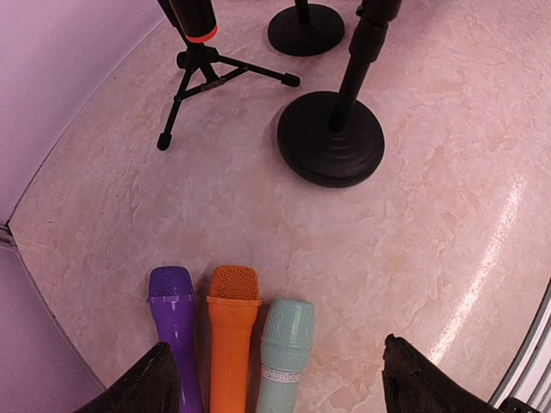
With x increasing rightward, is the step dx from the purple microphone at pixel (170, 298) to the image centre positive? Yes.
If a laser pointer's dot moved from the purple microphone at pixel (170, 298) to the teal microphone at pixel (287, 337) on a screen displaying this picture, would it travel left or right? Right.
